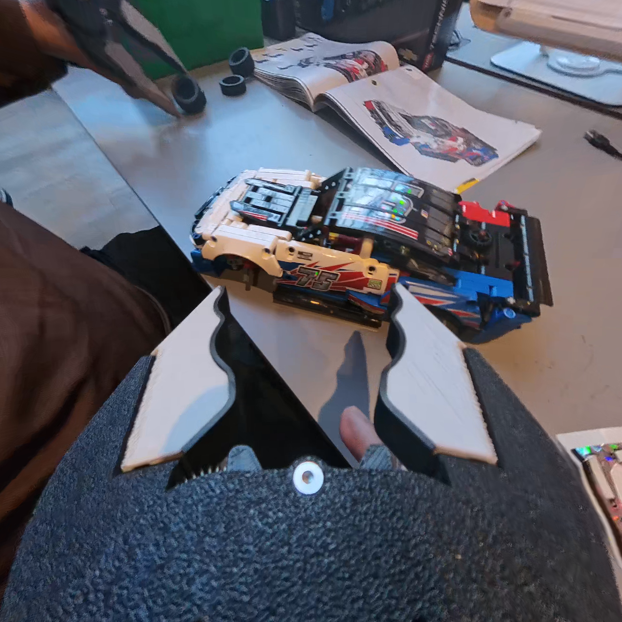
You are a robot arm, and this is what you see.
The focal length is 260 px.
The surface at (150, 14) and the surface at (97, 431) sit about 65.5 centimeters from each other.
The estimated depth of the surface at (150, 14) from the camera is 42.2 centimeters.
The surface at (360, 280) is at a depth of 20.3 centimeters.
A string stretched from the surface at (36, 109) to the surface at (220, 143) would measure 277.8 centimeters.
